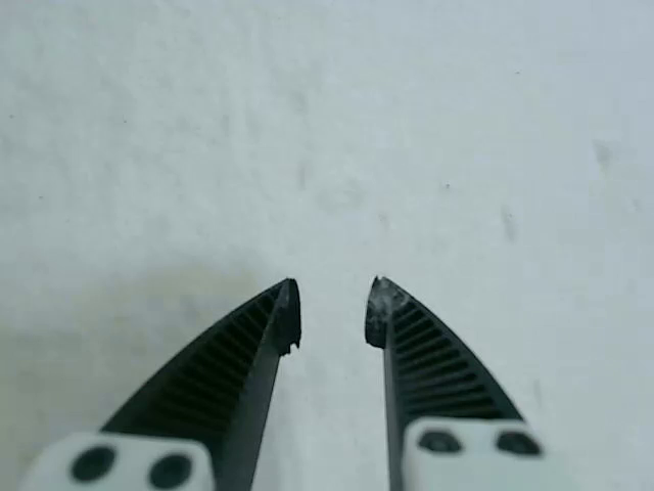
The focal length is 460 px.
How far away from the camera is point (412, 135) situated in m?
0.208

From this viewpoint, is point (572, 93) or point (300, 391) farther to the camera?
point (572, 93)

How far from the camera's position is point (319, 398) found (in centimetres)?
17.3

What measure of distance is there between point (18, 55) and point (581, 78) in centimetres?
25.8

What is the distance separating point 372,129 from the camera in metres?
0.203

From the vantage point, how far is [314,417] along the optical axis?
0.170 m

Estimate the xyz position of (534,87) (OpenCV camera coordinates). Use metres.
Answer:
(0.100, -0.080, 0.234)

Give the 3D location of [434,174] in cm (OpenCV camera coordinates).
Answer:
(4.4, -3.2, 20.8)

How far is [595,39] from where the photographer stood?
0.252 meters

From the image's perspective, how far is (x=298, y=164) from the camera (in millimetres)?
191

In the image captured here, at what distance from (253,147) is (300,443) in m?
0.115

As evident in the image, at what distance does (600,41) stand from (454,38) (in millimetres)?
93

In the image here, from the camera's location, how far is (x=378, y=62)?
210 millimetres

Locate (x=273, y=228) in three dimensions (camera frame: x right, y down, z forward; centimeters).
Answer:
(-2.5, -0.7, 18.2)

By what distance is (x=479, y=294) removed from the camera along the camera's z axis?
201 mm

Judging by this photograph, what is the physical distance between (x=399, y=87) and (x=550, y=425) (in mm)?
162

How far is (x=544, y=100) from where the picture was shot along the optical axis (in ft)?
0.767

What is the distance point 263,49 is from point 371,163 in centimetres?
6.5

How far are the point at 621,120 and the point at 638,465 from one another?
0.172 m

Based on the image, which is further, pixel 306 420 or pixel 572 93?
pixel 572 93
